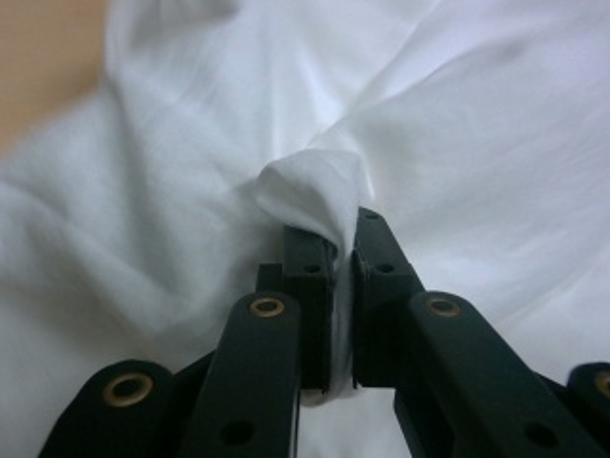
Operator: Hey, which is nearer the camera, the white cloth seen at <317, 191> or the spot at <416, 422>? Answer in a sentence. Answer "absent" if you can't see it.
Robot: Of the white cloth seen at <317, 191> and the spot at <416, 422>, the camera is closer to the spot at <416, 422>.
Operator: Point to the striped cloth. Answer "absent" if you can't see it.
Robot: absent
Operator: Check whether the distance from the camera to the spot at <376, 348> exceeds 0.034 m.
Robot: Yes.
